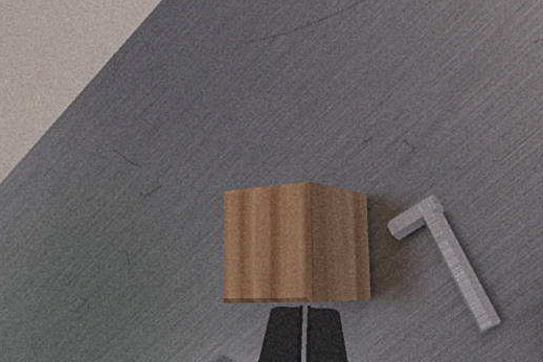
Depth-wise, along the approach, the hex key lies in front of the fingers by 6.4 cm.
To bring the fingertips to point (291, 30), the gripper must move 0.8 cm left, 1.6 cm up and 14.1 cm forward.
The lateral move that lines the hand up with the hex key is 4.0 cm right.
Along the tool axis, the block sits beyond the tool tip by 5.8 cm.
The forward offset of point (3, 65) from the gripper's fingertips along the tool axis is 22.7 cm.
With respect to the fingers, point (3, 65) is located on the left.
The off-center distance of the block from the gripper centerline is 0.4 cm left.
